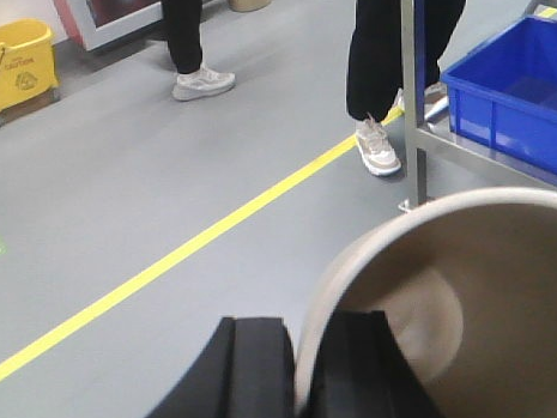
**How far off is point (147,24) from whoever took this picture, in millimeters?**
3063 mm

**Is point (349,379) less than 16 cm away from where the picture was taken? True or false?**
true

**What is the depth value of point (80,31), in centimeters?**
283.1 cm

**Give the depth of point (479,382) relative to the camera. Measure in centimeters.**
17.4 cm

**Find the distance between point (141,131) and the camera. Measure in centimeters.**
242.0 cm

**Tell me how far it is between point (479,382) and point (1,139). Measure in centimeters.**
271.5 cm

